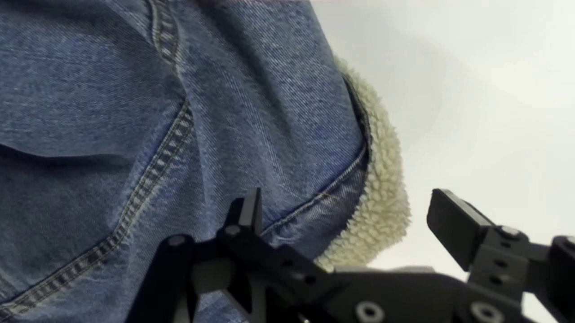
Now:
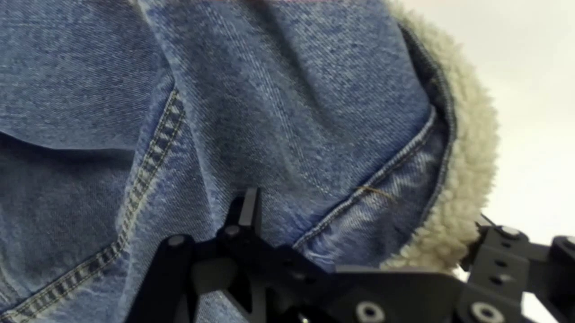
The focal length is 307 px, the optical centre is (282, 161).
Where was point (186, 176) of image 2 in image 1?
[184, 183]
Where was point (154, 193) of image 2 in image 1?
[157, 197]
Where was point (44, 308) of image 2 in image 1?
[45, 298]
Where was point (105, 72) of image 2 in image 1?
[115, 97]
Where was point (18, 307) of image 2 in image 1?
[17, 299]
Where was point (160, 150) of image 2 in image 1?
[162, 163]
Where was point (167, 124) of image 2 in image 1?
[170, 143]
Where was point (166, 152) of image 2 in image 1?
[168, 164]
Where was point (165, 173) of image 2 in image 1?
[167, 181]
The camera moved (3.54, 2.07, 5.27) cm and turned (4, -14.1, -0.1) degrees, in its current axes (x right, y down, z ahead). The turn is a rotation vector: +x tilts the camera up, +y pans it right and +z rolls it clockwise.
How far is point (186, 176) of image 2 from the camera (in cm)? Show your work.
In image 1: (184, 183)
Lens distortion: small
Without the rotation = (184, 183) rotated by (-4, 14.1, 0.1) degrees = (262, 203)
Disparity in x = 262 - 186 = 76 px
Pixels from centre = 262 - 282 = -20 px
Depth = (focal length * move right - pixels from centre * move ahead) / disparity = (307 * 3.54 - (-20) * 5.27) / 76 = (1086.78 - (-105.4)) / 76 = 1192.18 / 76 = 15.7 cm
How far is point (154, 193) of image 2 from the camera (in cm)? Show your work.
In image 1: (157, 197)
Lens distortion: small
Without the rotation = (157, 197) rotated by (-4, 14.1, 0.1) degrees = (238, 216)
Disparity in x = 238 - 154 = 84 px
Pixels from centre = 238 - 282 = -44 px
Depth = (focal length * move right - pixels from centre * move ahead) / disparity = (307 * 3.54 - (-44) * 5.27) / 84 = (1086.78 - (-231.88)) / 84 = 1318.66 / 84 = 15.7 cm
